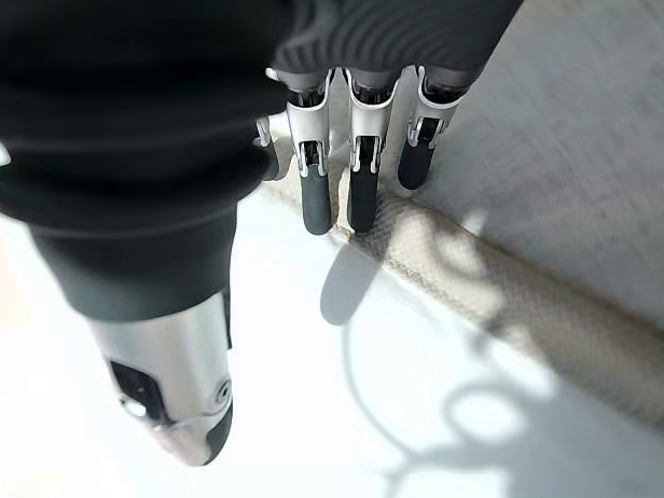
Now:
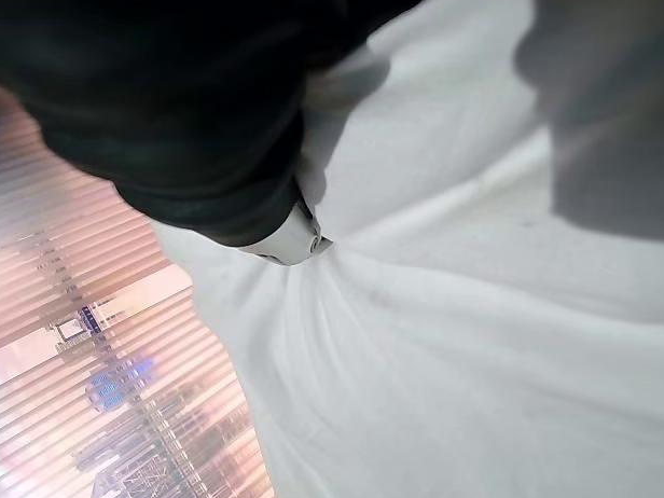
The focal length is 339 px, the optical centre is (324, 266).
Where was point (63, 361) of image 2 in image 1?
out of view
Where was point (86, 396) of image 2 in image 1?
out of view
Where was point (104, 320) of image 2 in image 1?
out of view
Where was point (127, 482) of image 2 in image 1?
out of view
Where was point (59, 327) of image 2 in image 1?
out of view
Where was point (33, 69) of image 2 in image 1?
out of view
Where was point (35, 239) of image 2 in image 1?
out of view
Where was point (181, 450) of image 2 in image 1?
out of view
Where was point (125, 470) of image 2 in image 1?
out of view
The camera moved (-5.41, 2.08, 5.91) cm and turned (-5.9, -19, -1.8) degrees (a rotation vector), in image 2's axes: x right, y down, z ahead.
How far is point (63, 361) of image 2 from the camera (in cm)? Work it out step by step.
In image 1: out of view, so can't triangulate
Depth ≈ 98.8 cm
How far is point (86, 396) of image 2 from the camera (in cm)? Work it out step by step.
In image 1: out of view, so can't triangulate
Depth ≈ 99.4 cm
